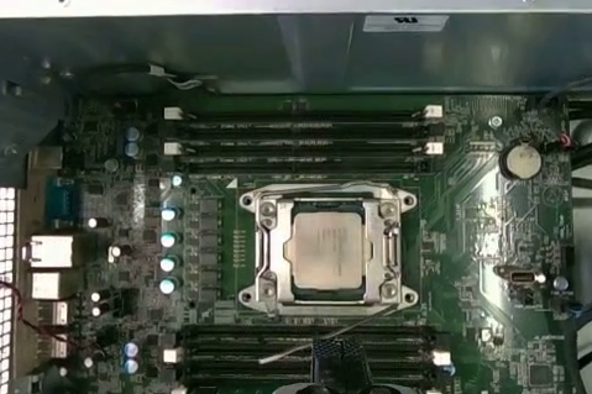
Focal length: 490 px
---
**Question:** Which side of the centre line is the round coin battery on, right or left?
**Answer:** right

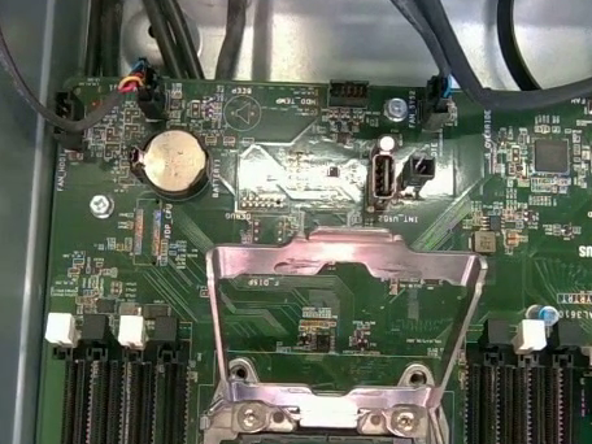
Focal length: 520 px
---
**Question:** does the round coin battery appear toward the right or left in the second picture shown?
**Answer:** left

